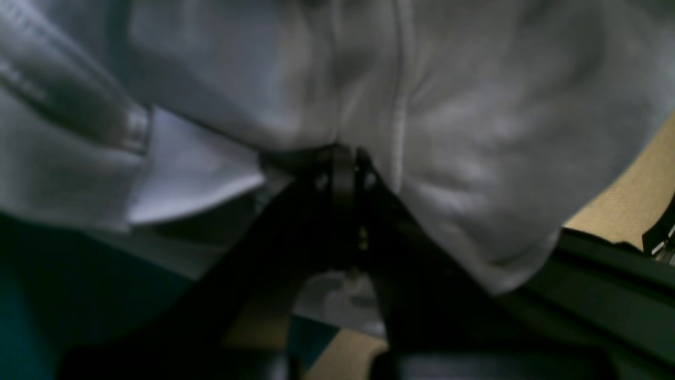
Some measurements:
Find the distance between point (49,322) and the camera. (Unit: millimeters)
108
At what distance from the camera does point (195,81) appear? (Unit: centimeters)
10.1
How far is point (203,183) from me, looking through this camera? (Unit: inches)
4.2
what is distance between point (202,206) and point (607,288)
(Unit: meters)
0.191
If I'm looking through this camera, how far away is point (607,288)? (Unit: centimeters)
13.9
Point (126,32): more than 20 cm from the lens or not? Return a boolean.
False
